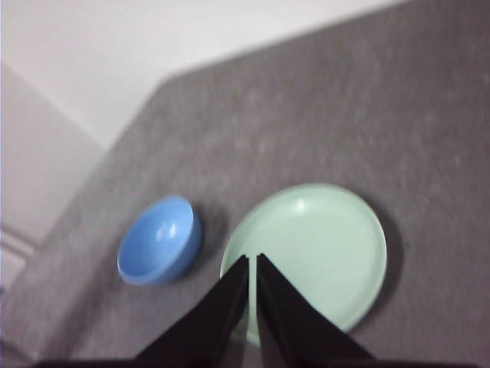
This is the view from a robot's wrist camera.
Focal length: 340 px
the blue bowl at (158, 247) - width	13.4 centimetres
